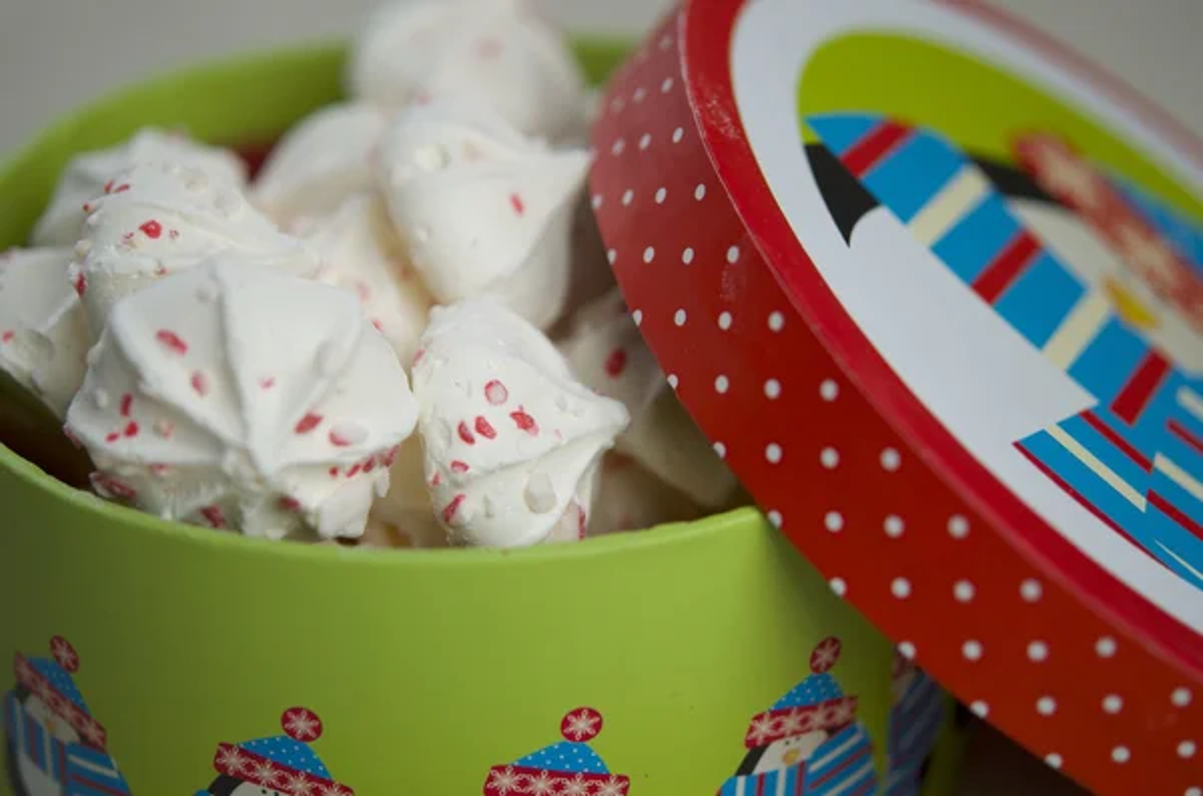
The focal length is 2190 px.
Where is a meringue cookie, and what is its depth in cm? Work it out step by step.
Pixel: (245, 402)
Opposite edges: (85, 381), (410, 430)
Span in pixels = sqrt((410 - 85)^2 + (430 - 381)^2) = 329 px
Physical span ≈ 4.0 cm
Distance from the camera = focal length * physical span / span in pixels = 2190 * 4.0 / 329 = 26.6 cm
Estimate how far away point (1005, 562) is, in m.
0.265
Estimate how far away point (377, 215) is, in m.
0.325
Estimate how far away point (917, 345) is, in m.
0.288
